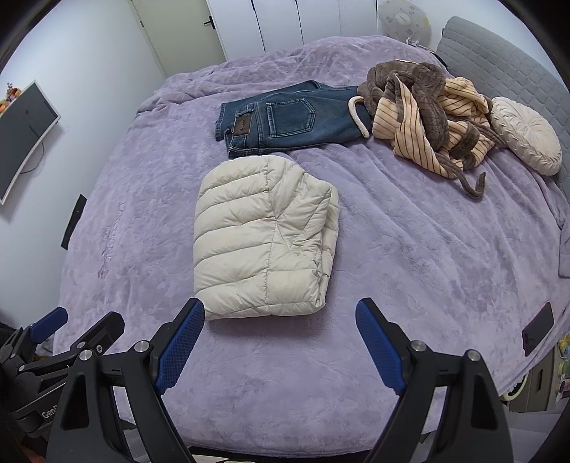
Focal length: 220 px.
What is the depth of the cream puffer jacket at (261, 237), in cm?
37.0
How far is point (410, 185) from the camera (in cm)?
38.4
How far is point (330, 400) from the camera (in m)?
0.260
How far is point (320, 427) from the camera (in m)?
0.237
